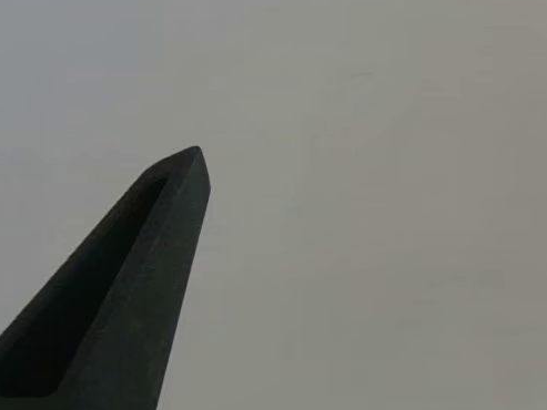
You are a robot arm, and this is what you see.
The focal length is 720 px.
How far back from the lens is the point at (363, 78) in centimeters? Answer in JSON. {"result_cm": 31.9}
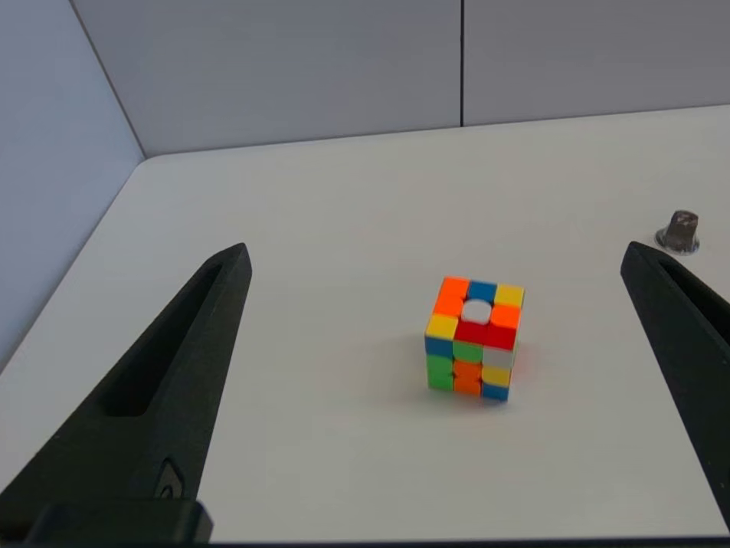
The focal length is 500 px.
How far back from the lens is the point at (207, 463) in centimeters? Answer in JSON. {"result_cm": 32.9}
